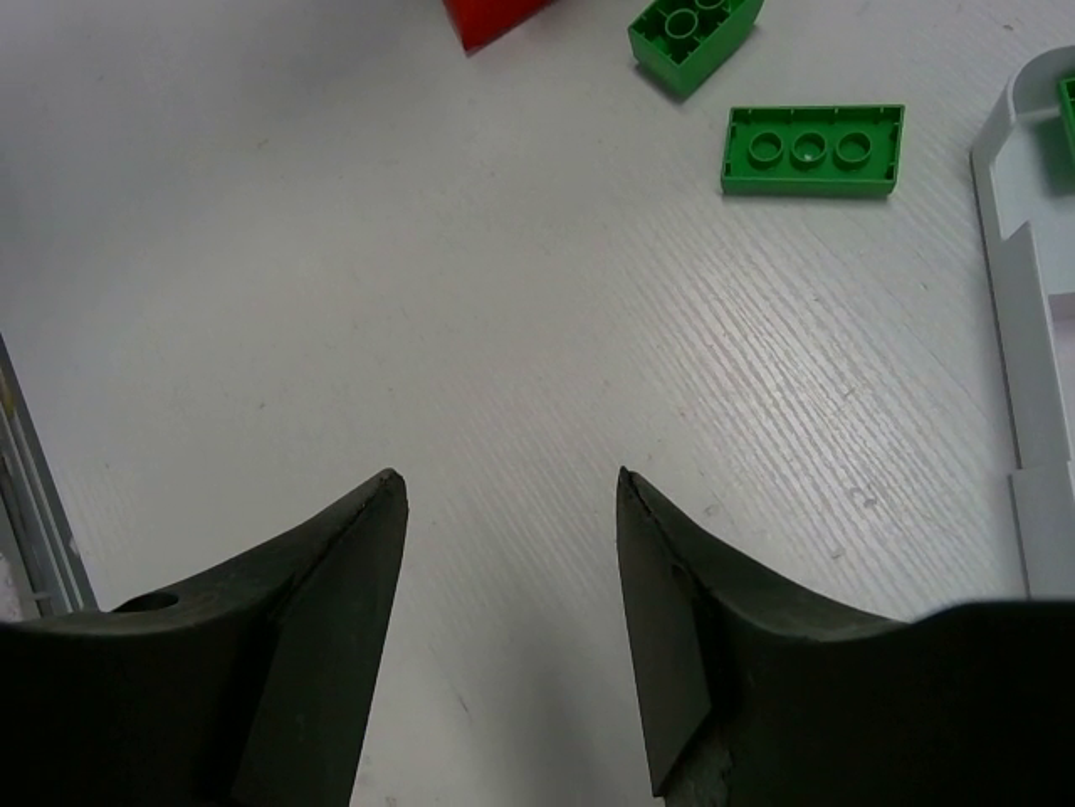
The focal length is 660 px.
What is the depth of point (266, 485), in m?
0.318
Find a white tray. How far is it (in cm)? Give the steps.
Location: (1008, 253)
Endpoints: (1022, 69), (1022, 574)
Apparent size = 574 - 69 = 505 px
Real size ≈ 16.8 cm
Depth = focal length × real size / apparent size = 660 × 16.8 / 505 = 22.0 cm
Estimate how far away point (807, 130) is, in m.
0.255
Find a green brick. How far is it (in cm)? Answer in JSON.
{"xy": [692, 37], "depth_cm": 26.7}
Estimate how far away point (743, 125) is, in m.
0.267
